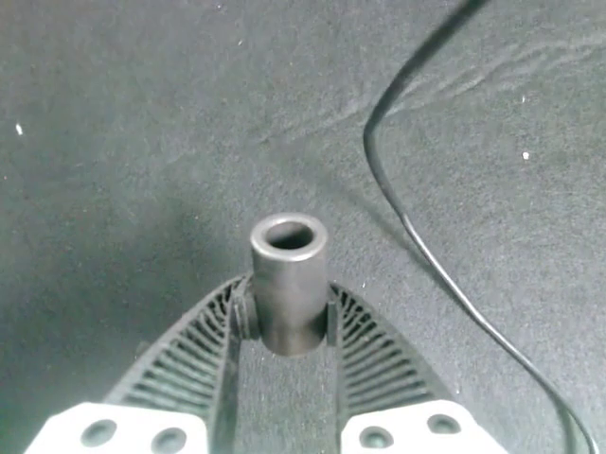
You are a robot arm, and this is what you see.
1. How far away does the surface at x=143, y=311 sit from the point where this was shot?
The distance between the lens and the surface at x=143, y=311 is 197 millimeters.
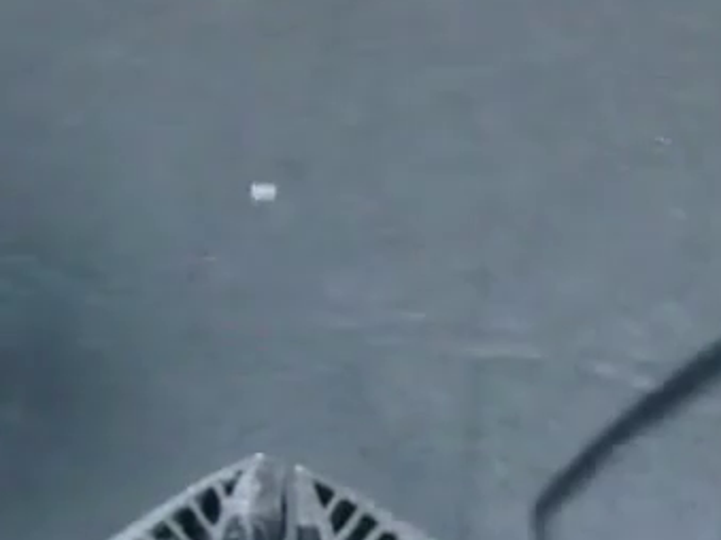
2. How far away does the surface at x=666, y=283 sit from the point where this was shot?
The distance between the lens and the surface at x=666, y=283 is 279 millimeters.
